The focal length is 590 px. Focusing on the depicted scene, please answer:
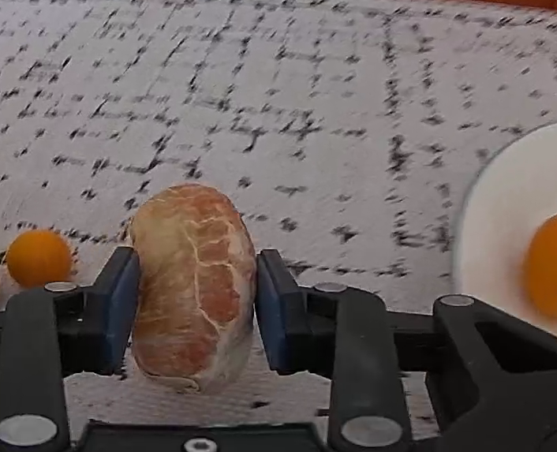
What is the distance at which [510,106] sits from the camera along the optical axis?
0.30 m

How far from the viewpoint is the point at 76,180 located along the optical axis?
0.825ft

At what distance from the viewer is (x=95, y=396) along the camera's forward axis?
0.589 ft

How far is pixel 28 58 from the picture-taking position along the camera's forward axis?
348 mm

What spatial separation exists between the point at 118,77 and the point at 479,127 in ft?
0.67

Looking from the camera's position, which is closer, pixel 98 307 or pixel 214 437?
pixel 214 437

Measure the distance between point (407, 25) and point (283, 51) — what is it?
0.324 ft

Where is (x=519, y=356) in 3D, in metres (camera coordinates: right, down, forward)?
(0.037, 0.021, 0.083)

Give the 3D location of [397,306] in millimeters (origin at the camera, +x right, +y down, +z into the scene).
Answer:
(43, 30, 209)

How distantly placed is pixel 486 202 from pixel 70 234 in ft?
0.53

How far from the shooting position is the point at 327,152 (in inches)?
10.66

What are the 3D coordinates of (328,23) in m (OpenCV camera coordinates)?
(0.036, -0.137, 0.386)

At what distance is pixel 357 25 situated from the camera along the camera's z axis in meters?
0.39

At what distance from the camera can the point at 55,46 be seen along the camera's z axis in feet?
1.19

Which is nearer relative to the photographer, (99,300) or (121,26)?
(99,300)

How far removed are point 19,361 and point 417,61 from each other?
30.7 centimetres

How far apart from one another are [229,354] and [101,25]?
32.7 cm

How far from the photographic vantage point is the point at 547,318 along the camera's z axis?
0.638 feet

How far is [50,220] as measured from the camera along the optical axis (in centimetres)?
23.6

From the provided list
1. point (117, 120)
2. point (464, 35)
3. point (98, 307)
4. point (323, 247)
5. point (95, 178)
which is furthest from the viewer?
point (464, 35)

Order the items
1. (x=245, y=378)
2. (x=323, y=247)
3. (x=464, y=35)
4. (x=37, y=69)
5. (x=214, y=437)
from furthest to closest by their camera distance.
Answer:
(x=464, y=35) > (x=37, y=69) > (x=323, y=247) > (x=245, y=378) > (x=214, y=437)

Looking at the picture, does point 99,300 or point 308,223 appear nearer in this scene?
point 99,300

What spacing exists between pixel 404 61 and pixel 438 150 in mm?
84
